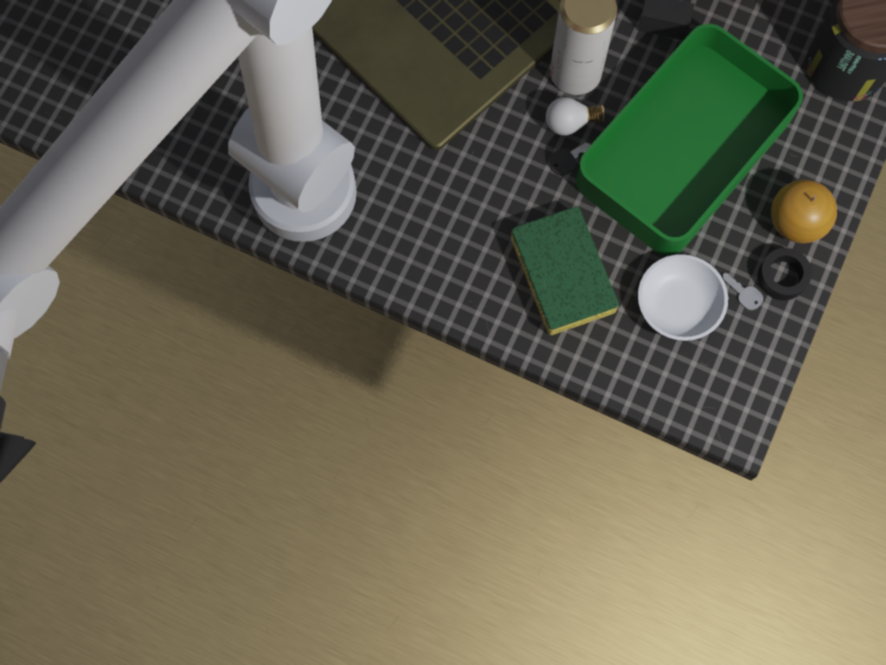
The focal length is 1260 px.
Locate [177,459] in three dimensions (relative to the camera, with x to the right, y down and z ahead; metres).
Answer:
(-0.430, 0.206, 2.040)

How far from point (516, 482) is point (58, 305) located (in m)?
0.82

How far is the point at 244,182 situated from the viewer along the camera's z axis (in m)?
1.27

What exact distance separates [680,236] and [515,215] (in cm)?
16.5

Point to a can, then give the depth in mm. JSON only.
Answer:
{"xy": [581, 44], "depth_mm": 1182}

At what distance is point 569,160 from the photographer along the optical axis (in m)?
1.26

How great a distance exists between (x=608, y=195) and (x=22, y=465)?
1230mm

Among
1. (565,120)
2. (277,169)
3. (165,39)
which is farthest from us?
(565,120)

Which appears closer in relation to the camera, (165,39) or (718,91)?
(165,39)

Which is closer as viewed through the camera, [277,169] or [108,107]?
[108,107]

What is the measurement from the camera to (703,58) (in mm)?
1294

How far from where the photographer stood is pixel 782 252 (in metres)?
1.22

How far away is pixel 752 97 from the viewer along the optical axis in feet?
4.21

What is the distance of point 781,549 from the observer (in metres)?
1.99

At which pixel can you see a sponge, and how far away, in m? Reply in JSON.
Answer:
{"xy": [564, 270], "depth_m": 1.211}

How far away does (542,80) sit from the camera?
1292mm

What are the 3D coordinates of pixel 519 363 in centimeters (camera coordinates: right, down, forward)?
(7.4, 3.0, 121.3)

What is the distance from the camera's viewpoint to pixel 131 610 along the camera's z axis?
197.7 centimetres

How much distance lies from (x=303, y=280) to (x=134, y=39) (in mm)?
843
